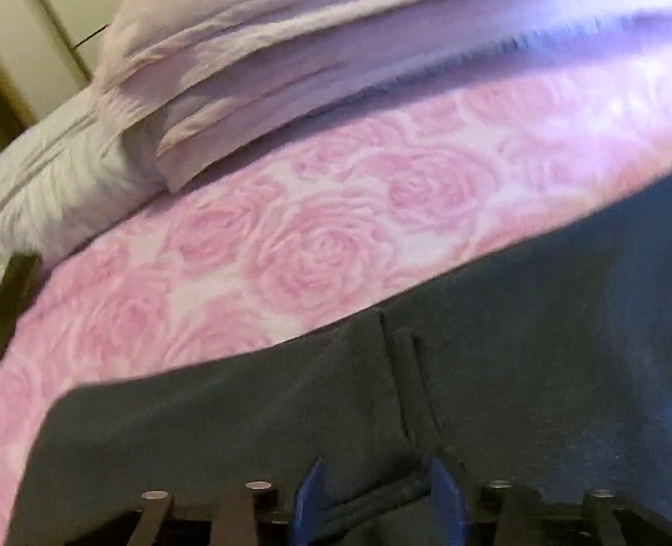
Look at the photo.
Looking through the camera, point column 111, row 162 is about 16.2 inches away.
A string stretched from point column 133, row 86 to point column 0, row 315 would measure 11.0 inches.
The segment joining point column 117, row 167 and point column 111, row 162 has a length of 0.3 inches.
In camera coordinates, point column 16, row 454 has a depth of 13.9 inches.
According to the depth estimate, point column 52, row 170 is 15.3 inches from the camera.
